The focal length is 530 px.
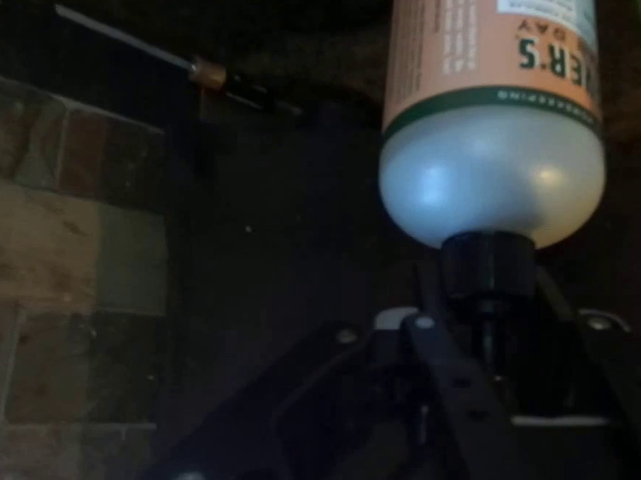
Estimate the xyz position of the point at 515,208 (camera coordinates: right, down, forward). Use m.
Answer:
(0.052, -0.008, 0.139)

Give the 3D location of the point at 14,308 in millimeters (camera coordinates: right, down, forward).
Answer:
(-119, 27, 225)

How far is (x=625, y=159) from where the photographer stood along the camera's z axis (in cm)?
41.0

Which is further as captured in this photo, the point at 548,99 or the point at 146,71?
the point at 146,71

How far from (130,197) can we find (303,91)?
124mm

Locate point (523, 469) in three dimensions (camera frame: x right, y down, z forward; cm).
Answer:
(2.8, 3.2, 7.1)

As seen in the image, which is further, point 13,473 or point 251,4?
point 251,4

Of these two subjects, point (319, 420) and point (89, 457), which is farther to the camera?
point (89, 457)

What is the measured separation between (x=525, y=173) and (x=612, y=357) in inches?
2.10

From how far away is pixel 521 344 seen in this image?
0.462 feet

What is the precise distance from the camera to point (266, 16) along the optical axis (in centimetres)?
27.9

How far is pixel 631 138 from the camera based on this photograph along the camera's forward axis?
15.08 inches

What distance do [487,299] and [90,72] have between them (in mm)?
229

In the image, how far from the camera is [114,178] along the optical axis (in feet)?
0.869

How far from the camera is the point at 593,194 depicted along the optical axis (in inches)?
5.63

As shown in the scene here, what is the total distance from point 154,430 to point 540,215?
7.34 inches

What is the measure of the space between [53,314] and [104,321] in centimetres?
2.0

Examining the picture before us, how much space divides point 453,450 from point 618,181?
32.7cm

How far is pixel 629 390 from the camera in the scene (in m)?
0.089

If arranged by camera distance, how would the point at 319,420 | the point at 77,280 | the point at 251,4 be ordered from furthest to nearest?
the point at 251,4 → the point at 77,280 → the point at 319,420

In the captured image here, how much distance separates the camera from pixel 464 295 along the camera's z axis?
137mm

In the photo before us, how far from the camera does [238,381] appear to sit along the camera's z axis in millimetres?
239

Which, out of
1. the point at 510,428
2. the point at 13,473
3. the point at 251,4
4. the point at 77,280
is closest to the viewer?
the point at 510,428
